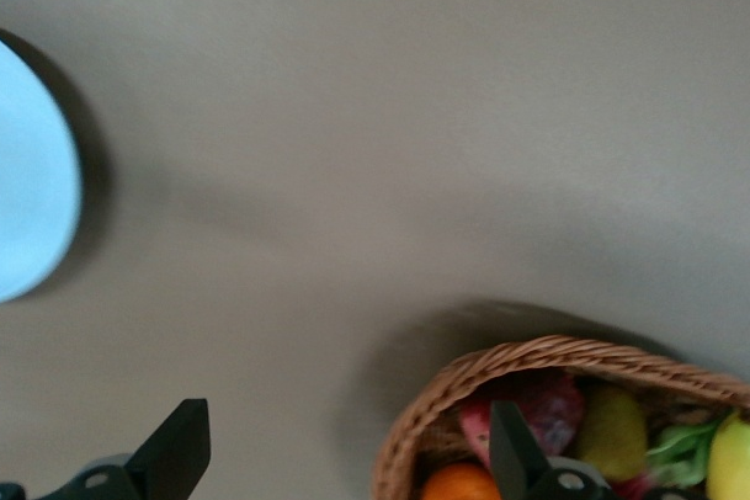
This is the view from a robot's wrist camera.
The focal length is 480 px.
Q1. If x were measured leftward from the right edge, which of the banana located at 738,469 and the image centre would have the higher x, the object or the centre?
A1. The centre

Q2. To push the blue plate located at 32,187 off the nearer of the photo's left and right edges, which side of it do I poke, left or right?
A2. Right

